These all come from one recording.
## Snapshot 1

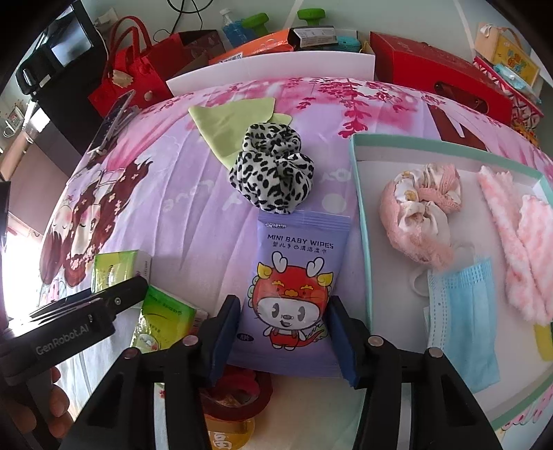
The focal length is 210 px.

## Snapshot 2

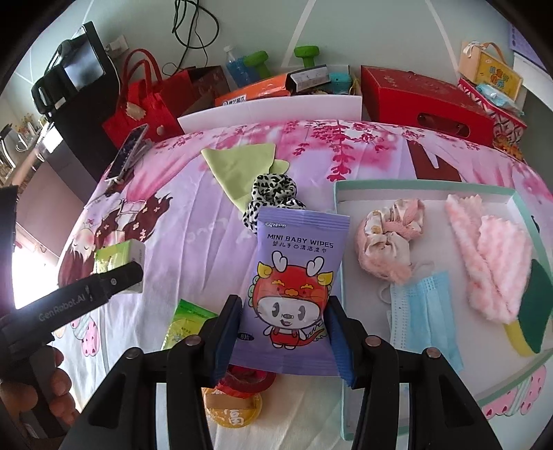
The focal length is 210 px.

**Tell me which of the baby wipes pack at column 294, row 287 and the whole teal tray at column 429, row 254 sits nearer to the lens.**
The baby wipes pack

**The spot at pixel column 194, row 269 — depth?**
~218 millimetres

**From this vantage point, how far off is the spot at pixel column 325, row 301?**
~106 millimetres

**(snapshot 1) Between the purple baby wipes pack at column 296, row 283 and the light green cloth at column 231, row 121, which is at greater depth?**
The light green cloth

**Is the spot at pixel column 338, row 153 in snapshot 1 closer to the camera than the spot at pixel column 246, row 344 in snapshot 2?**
No

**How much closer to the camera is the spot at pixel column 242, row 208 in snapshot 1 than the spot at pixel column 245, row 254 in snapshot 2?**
50 millimetres

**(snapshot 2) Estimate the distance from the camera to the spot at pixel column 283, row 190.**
~219 millimetres

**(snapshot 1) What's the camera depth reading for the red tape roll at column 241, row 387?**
~92 millimetres

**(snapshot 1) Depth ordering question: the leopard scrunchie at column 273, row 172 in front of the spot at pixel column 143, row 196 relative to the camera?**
Yes

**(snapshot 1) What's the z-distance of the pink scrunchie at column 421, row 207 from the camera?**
~106 millimetres

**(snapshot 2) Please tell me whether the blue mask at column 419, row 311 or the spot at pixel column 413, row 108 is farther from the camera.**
The spot at pixel column 413, row 108

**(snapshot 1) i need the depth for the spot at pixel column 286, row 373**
~92 millimetres

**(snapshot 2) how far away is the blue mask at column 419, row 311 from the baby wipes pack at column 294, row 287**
~109 millimetres

